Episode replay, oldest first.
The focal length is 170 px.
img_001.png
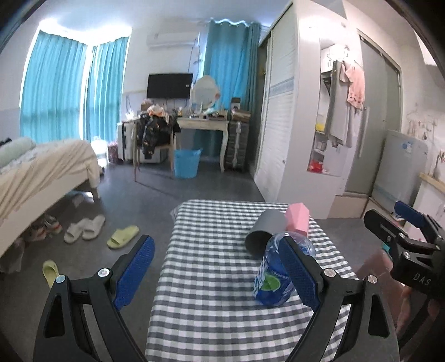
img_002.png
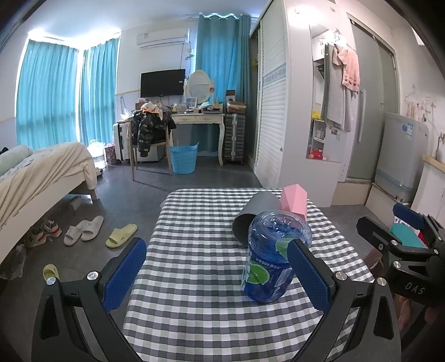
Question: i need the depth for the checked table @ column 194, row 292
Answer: 0.20 metres.

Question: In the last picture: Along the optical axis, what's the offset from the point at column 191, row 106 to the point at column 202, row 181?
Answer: -0.42 metres.

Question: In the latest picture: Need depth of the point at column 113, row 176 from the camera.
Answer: 1.92 metres.

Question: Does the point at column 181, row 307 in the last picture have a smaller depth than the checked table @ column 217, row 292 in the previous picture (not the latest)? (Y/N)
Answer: Y.

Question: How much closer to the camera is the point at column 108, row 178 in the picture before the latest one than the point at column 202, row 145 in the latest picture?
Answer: 0.82 metres.

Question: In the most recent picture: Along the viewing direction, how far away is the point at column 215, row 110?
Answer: 2.09 metres.

